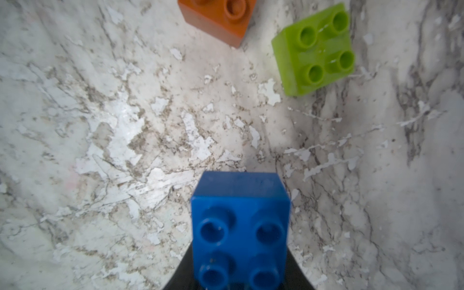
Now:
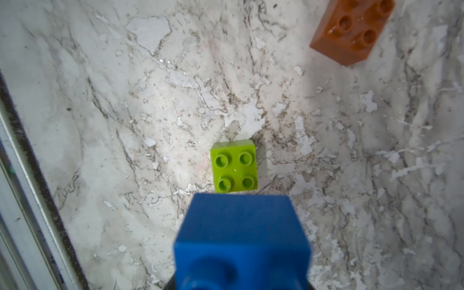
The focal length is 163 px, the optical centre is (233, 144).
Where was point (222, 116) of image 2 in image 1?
[83, 118]
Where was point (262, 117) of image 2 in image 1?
[140, 117]
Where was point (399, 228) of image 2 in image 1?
[317, 228]
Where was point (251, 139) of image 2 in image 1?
[131, 145]
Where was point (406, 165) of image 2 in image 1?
[318, 163]
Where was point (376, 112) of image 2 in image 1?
[279, 104]
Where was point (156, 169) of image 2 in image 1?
[5, 193]
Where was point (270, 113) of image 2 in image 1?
[149, 111]
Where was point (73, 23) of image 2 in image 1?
out of view
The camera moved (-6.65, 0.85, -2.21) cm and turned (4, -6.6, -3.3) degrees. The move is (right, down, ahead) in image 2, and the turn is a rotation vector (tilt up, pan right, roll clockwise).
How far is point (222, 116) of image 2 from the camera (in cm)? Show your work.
In image 1: (83, 118)
Lens distortion: small
With the camera's turn undone = (83, 118) rotated by (-4, 6.6, 3.3) degrees = (117, 124)
Parallax in x = 117 - 222 = -105 px
Pixels from centre = 117 - 233 = -116 px
Depth = (focal length · move right - pixels from centre · move ahead) / parallax = (163 · (-6.65) - (-116) · (-2.21)) / (-105) = (-1083.95 - 256.36) / (-105) = -1340.31 / (-105) = 12.8 cm
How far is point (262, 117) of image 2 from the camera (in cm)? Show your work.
In image 1: (140, 117)
Lens distortion: small
With the camera's turn undone = (140, 117) rotated by (-4, 6.6, 3.3) degrees = (165, 125)
Parallax in x = 165 - 262 = -97 px
Pixels from centre = 165 - 233 = -68 px
Depth = (focal length · move right - pixels from centre · move ahead) / parallax = (163 · (-6.65) - (-68) · (-2.21)) / (-97) = (-1083.95 - 150.28) / (-97) = -1234.23 / (-97) = 12.7 cm
